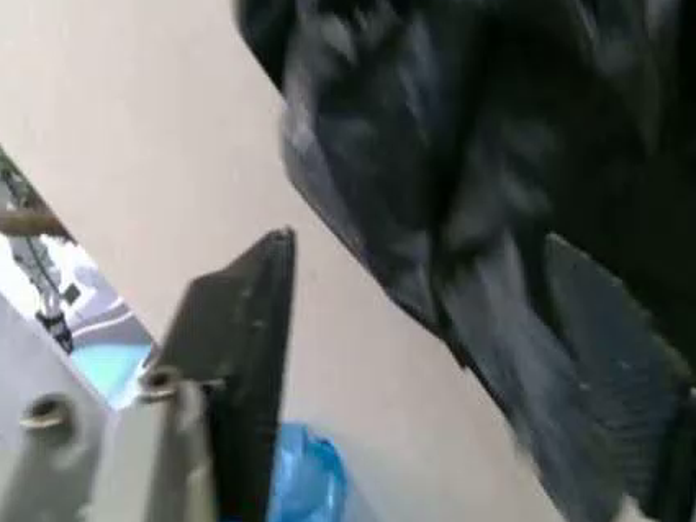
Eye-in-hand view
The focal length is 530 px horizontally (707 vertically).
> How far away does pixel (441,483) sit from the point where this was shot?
About 58.3 centimetres
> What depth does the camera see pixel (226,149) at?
About 48.3 centimetres
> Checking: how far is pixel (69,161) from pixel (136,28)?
About 18.1 centimetres
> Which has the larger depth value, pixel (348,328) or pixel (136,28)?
Pixel (348,328)
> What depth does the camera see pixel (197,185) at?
About 52.0 centimetres
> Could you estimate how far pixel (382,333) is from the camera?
About 51.3 centimetres
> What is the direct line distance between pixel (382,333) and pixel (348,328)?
About 3.7 centimetres
